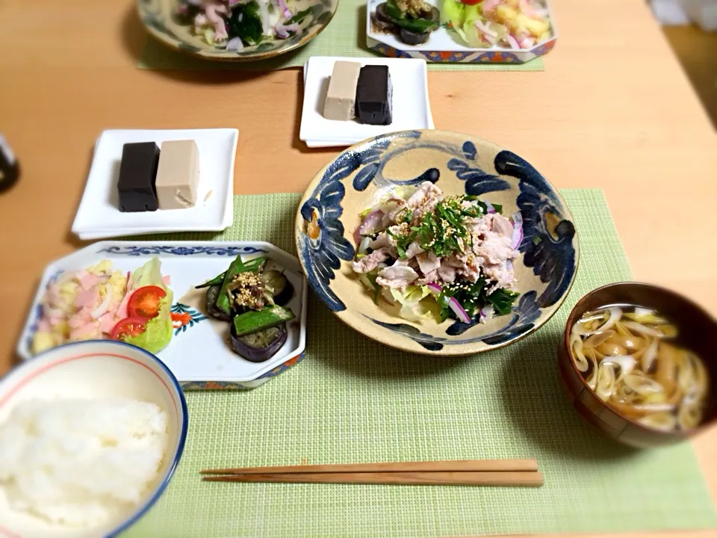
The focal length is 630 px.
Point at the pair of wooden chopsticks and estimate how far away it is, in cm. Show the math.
Pixel: (393, 474)
Edge pixels: (205, 474), (539, 474)
Size in the image = 539 − 205 = 334 px
Real size ≈ 22.5 cm
Depth = focal length × real size ÷ size in the image = 630 × 22.5 ÷ 334 = 42.4 cm
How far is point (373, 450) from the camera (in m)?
0.44
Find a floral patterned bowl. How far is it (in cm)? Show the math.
Pixel: (452, 178)
Edge pixels: (298, 214), (576, 256)
Size in the image = √((576 − 298)² + (256 − 214)²) = 281 px
Real size ≈ 21.9 cm
Depth = focal length × real size ÷ size in the image = 630 × 21.9 ÷ 281 = 49.1 cm
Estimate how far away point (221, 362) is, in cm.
46.7
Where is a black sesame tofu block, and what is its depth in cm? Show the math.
Pixel: (138, 177)
Edge pixels: (135, 211), (141, 142)
Size in the image = √((141 − 135)² + (211 − 142)²) = 69 px
Real size ≈ 5.9 cm
Depth = focal length × real size ÷ size in the image = 630 × 5.9 ÷ 69 = 53.9 cm
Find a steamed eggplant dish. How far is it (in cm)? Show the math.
Pixel: (252, 306)
Edge pixels: (240, 255), (266, 359)
Size in the image = √((266 − 240)² + (359 − 255)²) = 107 px
Real size ≈ 8.0 cm
Depth = focal length × real size ÷ size in the image = 630 × 8.0 ÷ 107 = 47.1 cm
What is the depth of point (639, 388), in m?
0.41
